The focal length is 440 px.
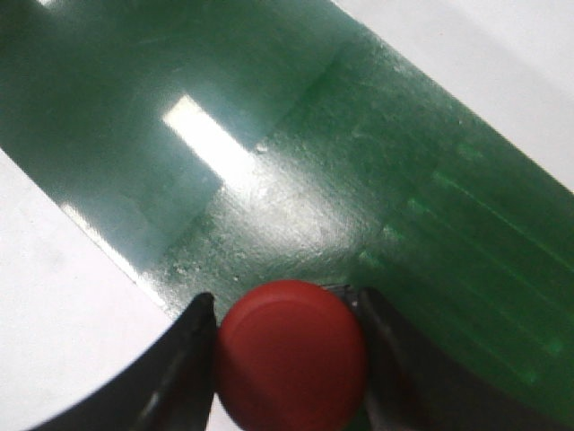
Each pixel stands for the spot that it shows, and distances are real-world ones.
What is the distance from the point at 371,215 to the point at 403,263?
0.076 ft

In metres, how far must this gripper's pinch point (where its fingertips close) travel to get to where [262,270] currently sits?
0.069

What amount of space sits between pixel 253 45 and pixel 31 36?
10.5cm

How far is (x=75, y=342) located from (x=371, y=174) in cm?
20.0

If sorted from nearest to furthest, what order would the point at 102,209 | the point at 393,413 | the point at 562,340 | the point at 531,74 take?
the point at 393,413 < the point at 562,340 < the point at 102,209 < the point at 531,74

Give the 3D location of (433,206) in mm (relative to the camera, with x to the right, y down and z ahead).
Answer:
(61, 1, 180)

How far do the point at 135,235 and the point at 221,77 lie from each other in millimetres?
79

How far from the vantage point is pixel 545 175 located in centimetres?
17.7

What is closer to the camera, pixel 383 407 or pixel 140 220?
pixel 383 407

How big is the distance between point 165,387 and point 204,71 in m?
0.154

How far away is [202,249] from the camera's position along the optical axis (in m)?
0.188

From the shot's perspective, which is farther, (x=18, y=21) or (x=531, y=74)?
(x=531, y=74)

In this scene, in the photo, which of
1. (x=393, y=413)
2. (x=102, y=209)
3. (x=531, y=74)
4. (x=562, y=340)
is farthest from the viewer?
(x=531, y=74)

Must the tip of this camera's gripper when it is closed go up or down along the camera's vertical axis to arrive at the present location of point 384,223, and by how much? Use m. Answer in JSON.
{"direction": "up", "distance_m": 0.025}

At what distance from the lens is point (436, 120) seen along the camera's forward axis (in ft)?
0.604

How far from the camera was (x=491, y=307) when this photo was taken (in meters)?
0.174

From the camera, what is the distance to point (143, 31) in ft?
0.663

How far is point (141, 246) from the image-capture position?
0.626 feet

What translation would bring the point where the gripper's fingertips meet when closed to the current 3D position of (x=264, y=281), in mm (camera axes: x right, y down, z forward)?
(-11, 0, 67)

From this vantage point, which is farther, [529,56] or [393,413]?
[529,56]

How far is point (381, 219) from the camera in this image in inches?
7.15

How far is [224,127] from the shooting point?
7.60 inches

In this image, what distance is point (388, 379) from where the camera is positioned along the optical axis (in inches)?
3.39

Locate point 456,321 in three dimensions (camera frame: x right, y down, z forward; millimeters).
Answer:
(68, 45, 174)

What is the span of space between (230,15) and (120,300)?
17.1 cm

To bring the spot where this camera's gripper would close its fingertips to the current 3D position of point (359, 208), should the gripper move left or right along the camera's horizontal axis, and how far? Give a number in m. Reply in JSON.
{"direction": "right", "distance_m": 0.028}

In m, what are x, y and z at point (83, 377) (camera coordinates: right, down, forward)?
(-0.116, 0.100, 0.259)
